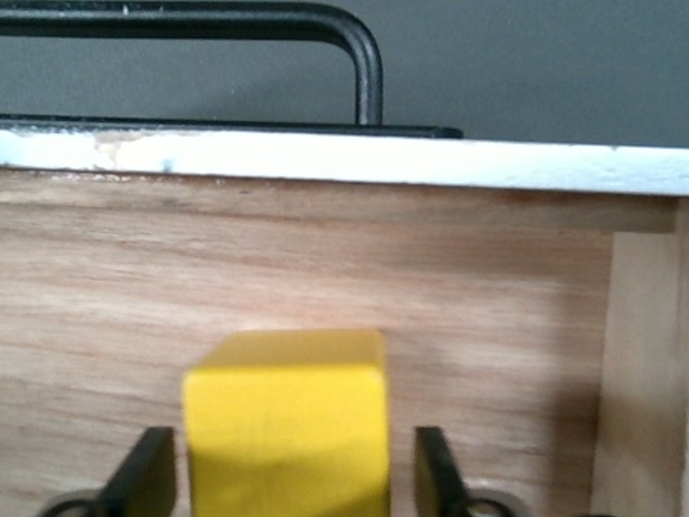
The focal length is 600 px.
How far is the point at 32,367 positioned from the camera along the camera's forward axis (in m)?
0.196

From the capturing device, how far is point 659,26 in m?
0.275

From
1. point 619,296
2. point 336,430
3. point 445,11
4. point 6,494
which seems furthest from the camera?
point 445,11

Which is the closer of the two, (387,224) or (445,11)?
(387,224)

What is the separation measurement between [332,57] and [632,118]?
14.5 cm

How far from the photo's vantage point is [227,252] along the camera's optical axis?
0.188m

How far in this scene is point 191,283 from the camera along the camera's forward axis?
0.624 ft

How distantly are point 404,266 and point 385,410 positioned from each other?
57 millimetres

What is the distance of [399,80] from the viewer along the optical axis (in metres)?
0.282

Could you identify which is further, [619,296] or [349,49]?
[619,296]

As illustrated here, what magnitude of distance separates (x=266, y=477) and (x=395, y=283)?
73mm

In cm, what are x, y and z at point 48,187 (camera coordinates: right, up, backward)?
(-7.6, 1.8, -14.9)

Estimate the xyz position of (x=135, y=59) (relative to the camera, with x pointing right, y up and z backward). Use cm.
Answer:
(-10.2, 9.7, -28.3)

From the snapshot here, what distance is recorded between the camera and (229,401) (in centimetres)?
14.1

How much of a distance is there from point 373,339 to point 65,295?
0.337ft

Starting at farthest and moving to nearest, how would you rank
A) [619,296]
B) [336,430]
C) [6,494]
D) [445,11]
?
[445,11] > [6,494] > [619,296] > [336,430]

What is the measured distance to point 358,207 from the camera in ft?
0.511

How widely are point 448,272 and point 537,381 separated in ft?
0.148

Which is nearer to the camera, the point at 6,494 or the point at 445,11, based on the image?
the point at 6,494

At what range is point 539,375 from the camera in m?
0.191

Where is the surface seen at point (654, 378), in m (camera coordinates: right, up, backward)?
(0.080, -0.031, -0.156)

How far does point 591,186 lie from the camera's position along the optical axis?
0.112 m

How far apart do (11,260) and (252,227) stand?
3.20 inches
